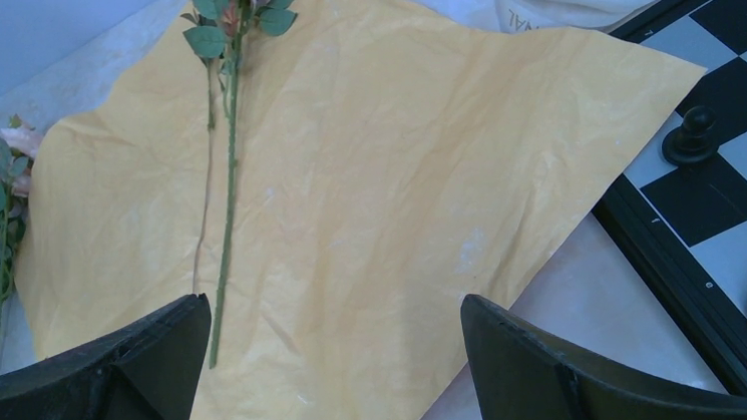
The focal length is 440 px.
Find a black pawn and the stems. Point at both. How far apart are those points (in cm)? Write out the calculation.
Black pawn: at (696, 136), depth ≈ 18.9 cm
Stems: at (229, 180), depth ≈ 39.8 cm
Offset in the image plane ≈ 26.1 cm
Depth offset = 39.8 - 18.9 = 20.9 cm
Total distance = sqrt(offset in the image plane^2 + depth offset^2) = sqrt(26.1^2 + 20.9^2) = 33.4 cm
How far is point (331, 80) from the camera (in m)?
0.381
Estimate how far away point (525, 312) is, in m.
0.253
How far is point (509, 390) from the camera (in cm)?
10.6
